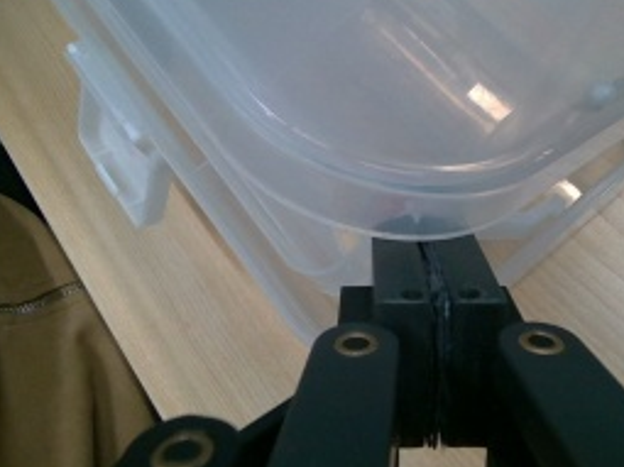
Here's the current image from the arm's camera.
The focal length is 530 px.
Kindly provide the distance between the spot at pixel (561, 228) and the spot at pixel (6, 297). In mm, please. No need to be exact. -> 328 mm
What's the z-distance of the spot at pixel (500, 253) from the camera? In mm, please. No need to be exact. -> The depth is 256 mm.
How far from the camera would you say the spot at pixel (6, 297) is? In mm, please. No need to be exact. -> It's about 350 mm away.
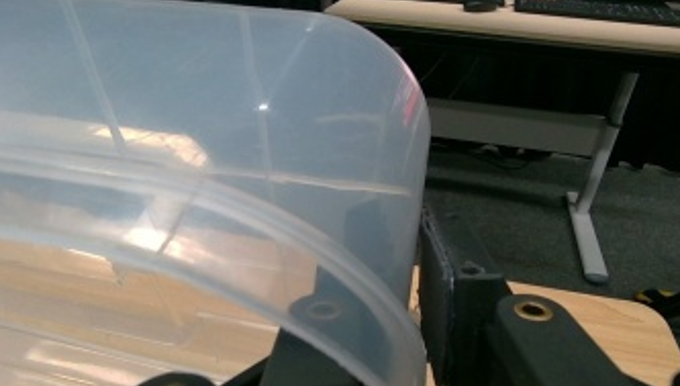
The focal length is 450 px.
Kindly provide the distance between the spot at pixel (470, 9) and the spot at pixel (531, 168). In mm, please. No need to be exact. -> 1081 mm
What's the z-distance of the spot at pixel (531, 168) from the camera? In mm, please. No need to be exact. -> The depth is 1976 mm.
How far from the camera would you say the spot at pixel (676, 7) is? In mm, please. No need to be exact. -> It's about 1218 mm away.
